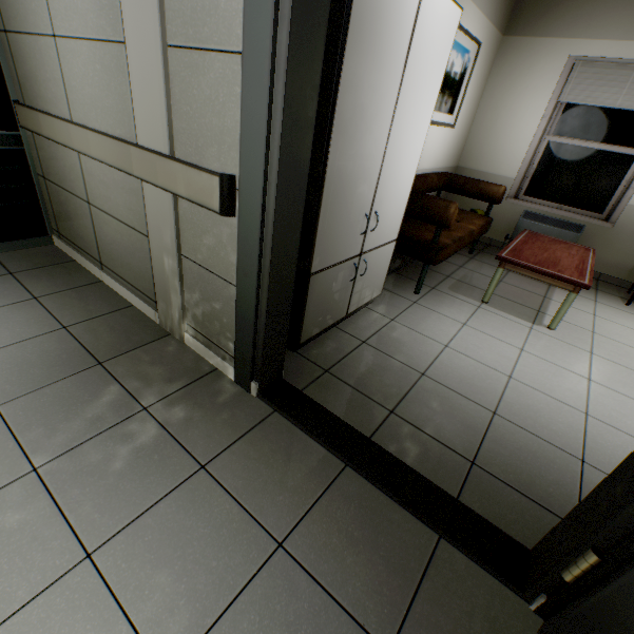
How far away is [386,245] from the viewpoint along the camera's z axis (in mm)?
2785

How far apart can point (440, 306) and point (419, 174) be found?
5.98ft

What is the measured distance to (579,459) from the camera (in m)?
1.99

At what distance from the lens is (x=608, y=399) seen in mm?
2521

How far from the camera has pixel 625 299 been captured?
14.3 ft

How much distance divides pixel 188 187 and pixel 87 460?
4.48 feet

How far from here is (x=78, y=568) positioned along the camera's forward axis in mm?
1187

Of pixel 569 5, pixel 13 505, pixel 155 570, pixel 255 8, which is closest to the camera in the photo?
pixel 255 8

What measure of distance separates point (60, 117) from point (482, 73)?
4.96m

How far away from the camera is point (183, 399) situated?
190 centimetres

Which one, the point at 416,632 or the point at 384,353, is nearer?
the point at 416,632

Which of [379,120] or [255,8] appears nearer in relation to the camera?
[255,8]

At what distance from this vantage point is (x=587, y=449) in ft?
6.76

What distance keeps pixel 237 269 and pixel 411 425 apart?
1.34m

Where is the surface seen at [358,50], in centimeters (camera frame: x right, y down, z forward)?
(18, -121, 155)

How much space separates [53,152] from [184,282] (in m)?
1.69

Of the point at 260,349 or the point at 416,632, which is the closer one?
the point at 416,632

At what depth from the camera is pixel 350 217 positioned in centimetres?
214

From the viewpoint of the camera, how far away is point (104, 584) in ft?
3.80

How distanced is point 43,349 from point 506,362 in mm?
3285

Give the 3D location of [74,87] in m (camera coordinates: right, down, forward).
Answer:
(-1.49, -1.41, 2.06)

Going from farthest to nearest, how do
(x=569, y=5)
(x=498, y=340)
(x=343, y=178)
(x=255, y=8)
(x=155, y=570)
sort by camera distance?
(x=569, y=5) > (x=498, y=340) > (x=343, y=178) > (x=155, y=570) > (x=255, y=8)

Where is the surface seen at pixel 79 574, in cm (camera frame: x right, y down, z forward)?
(-84, 91, 117)
